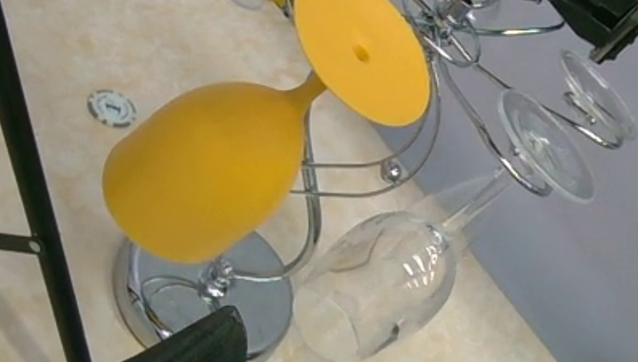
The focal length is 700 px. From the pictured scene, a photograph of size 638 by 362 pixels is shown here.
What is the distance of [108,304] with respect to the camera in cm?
55.4

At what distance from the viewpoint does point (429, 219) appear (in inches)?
14.94

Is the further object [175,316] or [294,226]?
[294,226]

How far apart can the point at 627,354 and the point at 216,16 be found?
2.075ft

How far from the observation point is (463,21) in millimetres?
390

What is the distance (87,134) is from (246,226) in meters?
0.32

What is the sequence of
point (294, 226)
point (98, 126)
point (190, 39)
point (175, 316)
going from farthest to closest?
point (190, 39) → point (294, 226) → point (98, 126) → point (175, 316)

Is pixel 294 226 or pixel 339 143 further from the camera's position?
pixel 339 143

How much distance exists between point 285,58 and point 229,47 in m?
0.07

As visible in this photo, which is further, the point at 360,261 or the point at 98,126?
the point at 98,126

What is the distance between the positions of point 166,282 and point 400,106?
0.33 m

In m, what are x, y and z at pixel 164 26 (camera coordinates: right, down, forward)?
(-0.154, -0.158, 0.775)

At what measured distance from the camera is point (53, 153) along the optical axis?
613mm

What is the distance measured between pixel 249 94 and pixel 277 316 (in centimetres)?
29.5

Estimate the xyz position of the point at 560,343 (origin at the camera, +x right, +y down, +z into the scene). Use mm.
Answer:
(305, 206, 837)

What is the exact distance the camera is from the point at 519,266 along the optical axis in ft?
2.82

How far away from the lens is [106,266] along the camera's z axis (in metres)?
0.57

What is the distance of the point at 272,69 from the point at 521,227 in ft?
1.16

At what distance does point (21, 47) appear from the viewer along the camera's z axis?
2.172 ft

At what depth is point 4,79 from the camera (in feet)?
1.18

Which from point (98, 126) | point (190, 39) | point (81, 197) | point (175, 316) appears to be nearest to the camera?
point (175, 316)

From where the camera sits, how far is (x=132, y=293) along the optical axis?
0.56m

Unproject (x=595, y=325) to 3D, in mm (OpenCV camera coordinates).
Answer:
(344, 181, 816)
